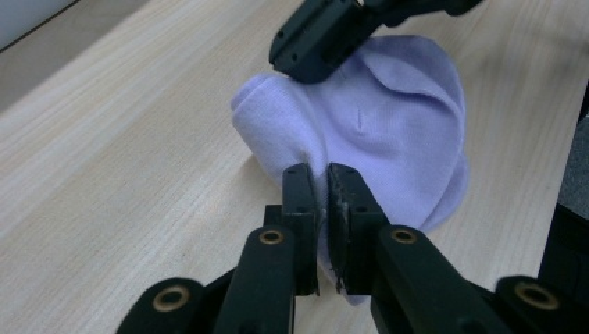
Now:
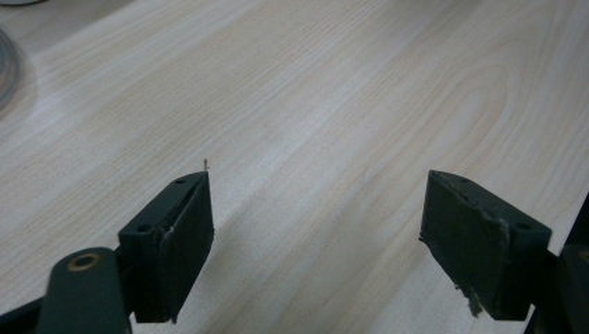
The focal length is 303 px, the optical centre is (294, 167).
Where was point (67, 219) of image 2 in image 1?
out of view
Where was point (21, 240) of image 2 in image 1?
out of view
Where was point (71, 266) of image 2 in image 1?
on the gripper
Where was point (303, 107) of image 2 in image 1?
[228, 222]
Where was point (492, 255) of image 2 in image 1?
on the gripper
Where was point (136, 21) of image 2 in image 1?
[21, 134]
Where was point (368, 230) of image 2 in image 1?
out of view
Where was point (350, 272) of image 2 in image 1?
out of view
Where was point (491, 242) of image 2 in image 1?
on the gripper
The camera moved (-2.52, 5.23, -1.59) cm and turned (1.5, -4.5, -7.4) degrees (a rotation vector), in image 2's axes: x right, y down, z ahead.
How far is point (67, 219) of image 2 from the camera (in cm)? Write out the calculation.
Same point in image 1: out of view, so can't triangulate
Depth by eye ≈ 11.5 cm
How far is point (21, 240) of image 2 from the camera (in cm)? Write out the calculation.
Same point in image 1: out of view, so can't triangulate
Depth by eye ≈ 11.0 cm
